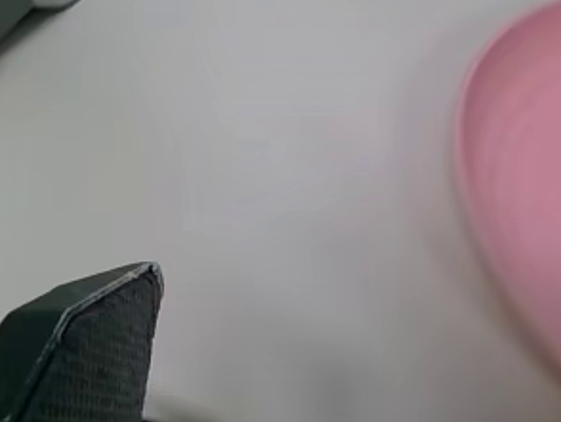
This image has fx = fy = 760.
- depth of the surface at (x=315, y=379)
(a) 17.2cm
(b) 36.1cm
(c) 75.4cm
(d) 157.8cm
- a
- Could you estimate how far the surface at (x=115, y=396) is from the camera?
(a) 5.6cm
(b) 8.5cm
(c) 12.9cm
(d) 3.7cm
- b
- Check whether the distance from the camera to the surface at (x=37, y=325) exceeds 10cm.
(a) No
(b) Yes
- a
